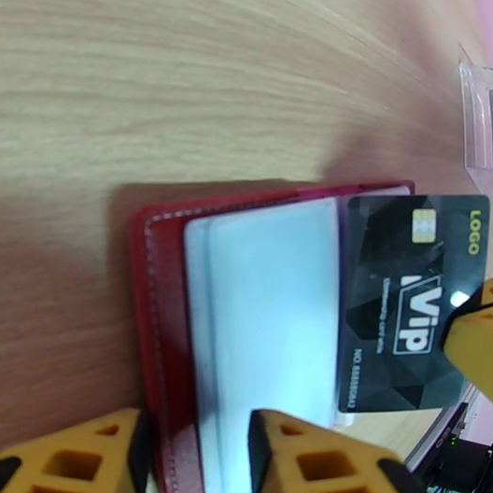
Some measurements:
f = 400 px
How far does the arm still need to advance before the fingertips are even with the black card at pixel (404,295), in m? Digits only.
0.038
How far does the black card at pixel (404,295) sit to either side of the jaws, in m?
right by 0.072
how far up or down should you move the gripper, in its own frame, to line up on the black card at pixel (404,295), in m?
up by 0.010
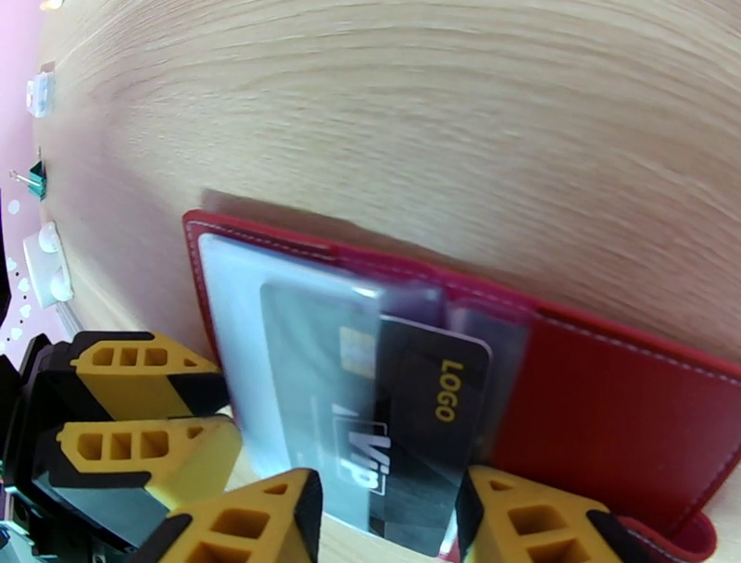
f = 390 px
How far does the dark flat credit card at pixel (417,407) sit to either side of the jaws, in m?
right by 0.005
how far up or down should you move the gripper, in its own frame, to line up on the dark flat credit card at pixel (417,407), in m?
up by 0.024
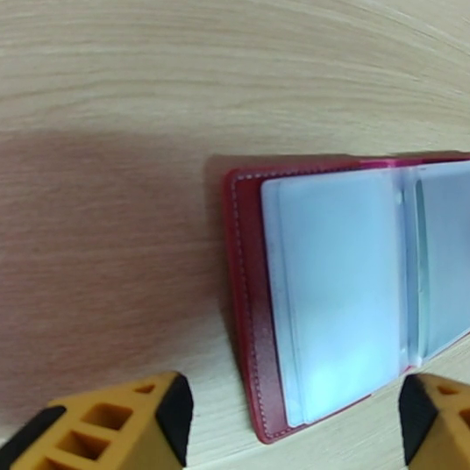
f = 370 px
How far does the open card holder at pixel (346,288) sit to either side of the jaws, in m?
right by 0.019
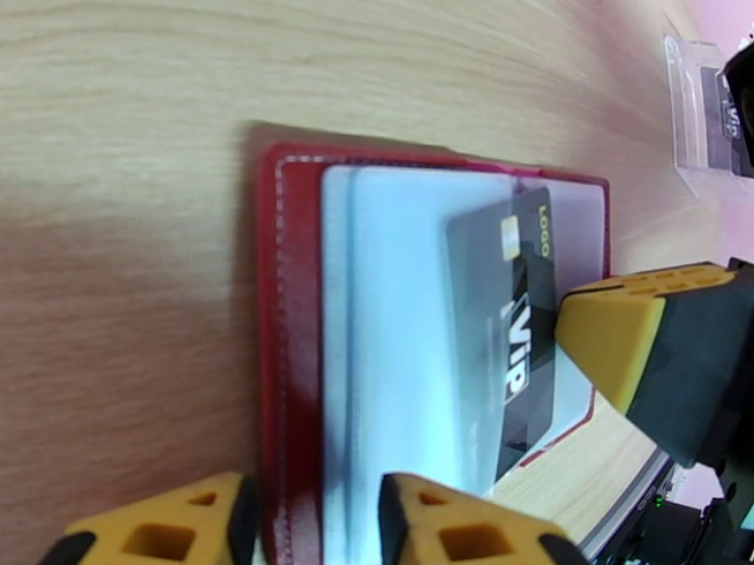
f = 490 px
How far does the card at pixel (511,354) sit to either side of the jaws, in m?
right by 0.055
